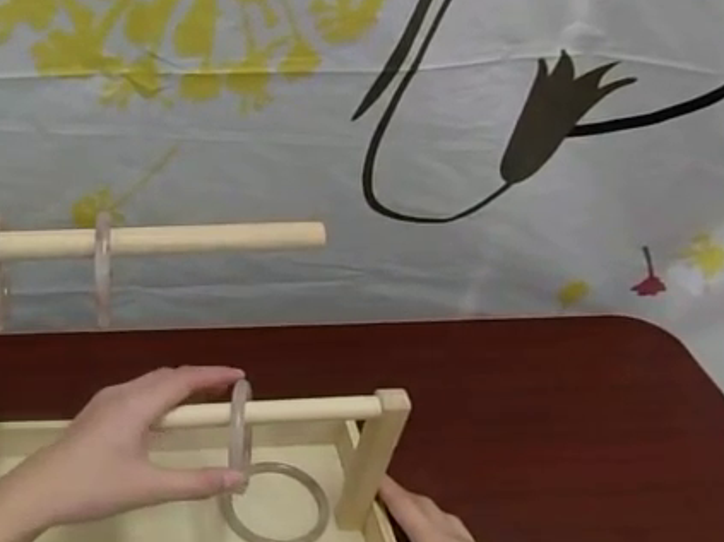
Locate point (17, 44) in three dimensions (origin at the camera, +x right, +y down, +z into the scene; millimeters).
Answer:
(-204, -154, 458)

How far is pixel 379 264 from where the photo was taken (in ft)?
2.271

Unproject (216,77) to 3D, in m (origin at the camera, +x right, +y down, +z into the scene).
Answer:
(-0.090, -0.138, 0.515)

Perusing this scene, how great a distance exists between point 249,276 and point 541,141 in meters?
0.241

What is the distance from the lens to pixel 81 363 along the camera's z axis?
667 millimetres

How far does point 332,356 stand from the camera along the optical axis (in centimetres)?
70.8

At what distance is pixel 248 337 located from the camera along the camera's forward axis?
2.374ft

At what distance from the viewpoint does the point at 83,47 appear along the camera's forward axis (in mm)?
474

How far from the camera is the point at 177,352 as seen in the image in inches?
27.34

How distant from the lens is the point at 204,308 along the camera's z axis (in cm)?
68.4

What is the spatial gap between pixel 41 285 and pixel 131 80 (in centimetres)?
23.4

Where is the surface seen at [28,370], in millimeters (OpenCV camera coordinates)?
(-273, 95, 645)

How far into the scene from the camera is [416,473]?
2.077 ft

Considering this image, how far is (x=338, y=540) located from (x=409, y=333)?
0.775ft

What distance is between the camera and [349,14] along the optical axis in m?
0.507
